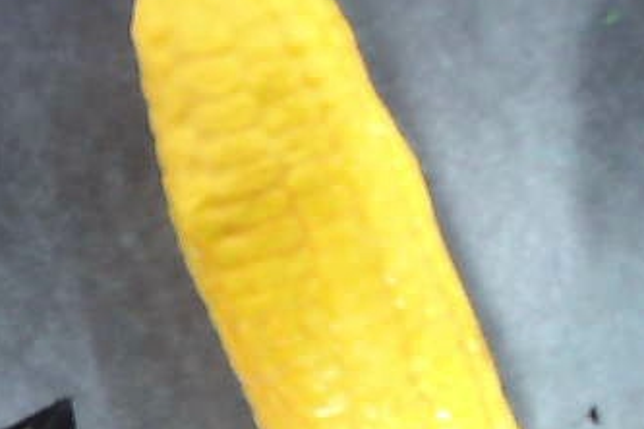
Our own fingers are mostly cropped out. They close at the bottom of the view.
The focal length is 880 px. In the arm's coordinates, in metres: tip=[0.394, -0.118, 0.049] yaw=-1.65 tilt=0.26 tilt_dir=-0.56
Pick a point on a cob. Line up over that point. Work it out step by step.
Cob: pixel (354, 344)
Where the gripper would land: (373, 425)
Offset right in the image ≈ -0.003 m
Offset up in the image ≈ 0.012 m
Image right, in the arm's axes = (cos(yaw), sin(yaw)) = (cos(-1.65), sin(-1.65)) = (-0.079, -0.997)
Image up, in the arm's axes = (-sin(yaw), cos(yaw)) = (0.997, -0.079)
Move = offset right × image right + offset up × image up = -0.003 × (-0.079, -0.997) + 0.012 × (0.997, -0.079) = (0.012, 0.002) m
Target = tip + move = (0.394, -0.118) + (0.012, 0.002) = (0.406, -0.116) m
Distance to move = √(0.012² + 0.002²) = 0.012 m
Lined up before moving (within 0.02 m)? 0.012 < 0.02, so yes
